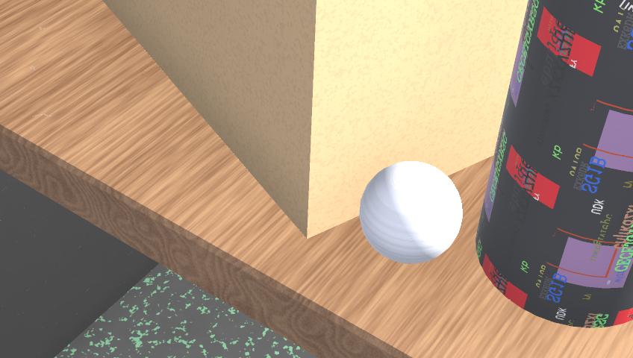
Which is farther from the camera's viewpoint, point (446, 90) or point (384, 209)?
point (446, 90)

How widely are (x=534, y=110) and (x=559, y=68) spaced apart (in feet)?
0.07

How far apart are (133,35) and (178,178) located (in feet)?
0.34

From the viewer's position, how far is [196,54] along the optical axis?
386 millimetres

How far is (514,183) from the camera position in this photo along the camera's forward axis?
303 millimetres

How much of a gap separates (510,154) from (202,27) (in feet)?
0.46

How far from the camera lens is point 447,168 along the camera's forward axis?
15.03 inches

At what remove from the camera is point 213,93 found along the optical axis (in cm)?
38.5

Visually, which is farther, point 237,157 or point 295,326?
point 237,157

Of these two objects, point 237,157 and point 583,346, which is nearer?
point 583,346

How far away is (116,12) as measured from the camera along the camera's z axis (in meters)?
0.46

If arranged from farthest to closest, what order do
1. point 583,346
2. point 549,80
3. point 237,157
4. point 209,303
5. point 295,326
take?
point 209,303, point 237,157, point 295,326, point 583,346, point 549,80

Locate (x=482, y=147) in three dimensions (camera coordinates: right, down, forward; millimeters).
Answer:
(69, -13, 387)

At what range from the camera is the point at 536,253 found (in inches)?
12.12

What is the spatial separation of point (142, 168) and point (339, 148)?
0.09 m

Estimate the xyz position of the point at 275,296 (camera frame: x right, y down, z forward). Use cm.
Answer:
(-1.5, 4.3, 34.3)

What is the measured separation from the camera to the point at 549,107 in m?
0.27

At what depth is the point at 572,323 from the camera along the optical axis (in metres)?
0.32

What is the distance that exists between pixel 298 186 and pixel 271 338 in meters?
0.96

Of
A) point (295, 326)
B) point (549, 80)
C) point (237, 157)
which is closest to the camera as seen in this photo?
point (549, 80)

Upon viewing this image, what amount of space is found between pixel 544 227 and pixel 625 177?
35mm

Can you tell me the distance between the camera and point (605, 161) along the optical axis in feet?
0.89

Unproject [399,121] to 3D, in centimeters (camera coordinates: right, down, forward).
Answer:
(3.1, -2.1, 34.4)
